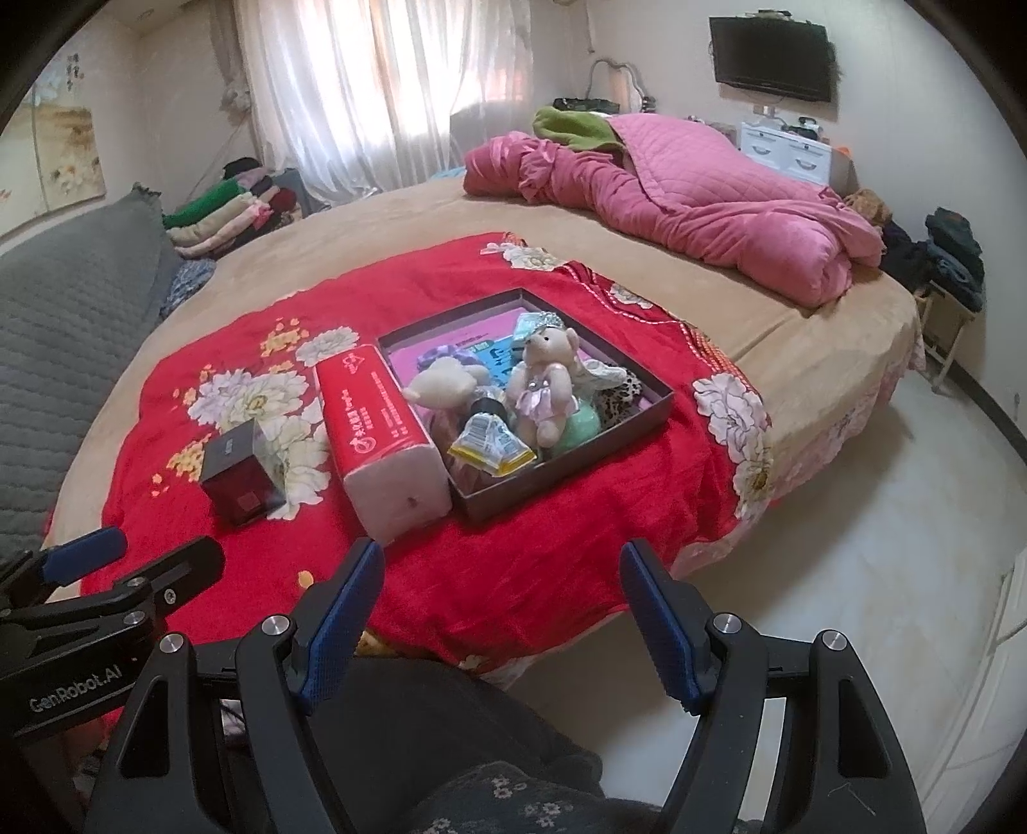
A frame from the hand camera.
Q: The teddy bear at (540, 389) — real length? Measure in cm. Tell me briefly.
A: Probably 10.4 cm.
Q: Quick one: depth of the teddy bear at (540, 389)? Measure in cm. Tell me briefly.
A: 32.4 cm, roughly.
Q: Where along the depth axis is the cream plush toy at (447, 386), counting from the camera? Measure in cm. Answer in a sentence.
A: I'd estimate 32.5 cm.
